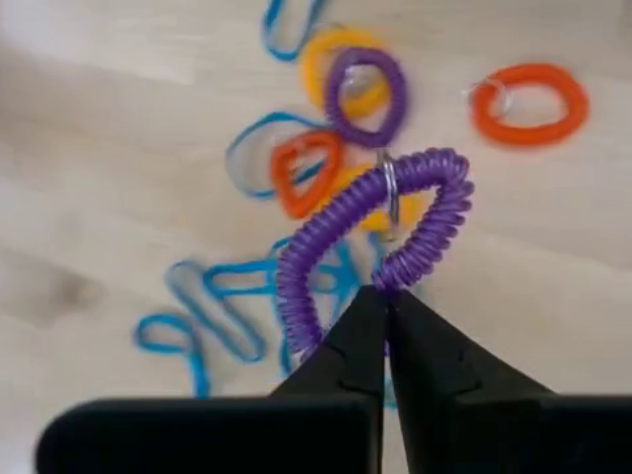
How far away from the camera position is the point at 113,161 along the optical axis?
306 mm

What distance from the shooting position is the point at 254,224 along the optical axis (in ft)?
0.875

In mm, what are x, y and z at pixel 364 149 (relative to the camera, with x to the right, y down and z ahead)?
(28, -51, 245)

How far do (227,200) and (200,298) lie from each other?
64 mm

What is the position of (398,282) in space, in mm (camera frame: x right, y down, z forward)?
(21, 11, 105)

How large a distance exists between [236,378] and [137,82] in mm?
210

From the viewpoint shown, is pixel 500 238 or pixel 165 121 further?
pixel 165 121

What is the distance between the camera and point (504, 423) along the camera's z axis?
4.2 cm

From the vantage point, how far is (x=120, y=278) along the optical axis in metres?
0.299

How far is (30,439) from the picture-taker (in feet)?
1.046

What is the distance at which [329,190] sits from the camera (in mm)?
249

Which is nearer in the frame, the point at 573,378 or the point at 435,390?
the point at 435,390

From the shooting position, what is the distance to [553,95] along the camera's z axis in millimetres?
212

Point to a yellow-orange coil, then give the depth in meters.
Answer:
(314, 69), 0.258 meters

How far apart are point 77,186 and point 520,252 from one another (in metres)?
0.297

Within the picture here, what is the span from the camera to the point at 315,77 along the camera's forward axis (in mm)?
257

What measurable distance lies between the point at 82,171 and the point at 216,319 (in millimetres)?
148

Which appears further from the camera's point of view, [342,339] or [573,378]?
[573,378]
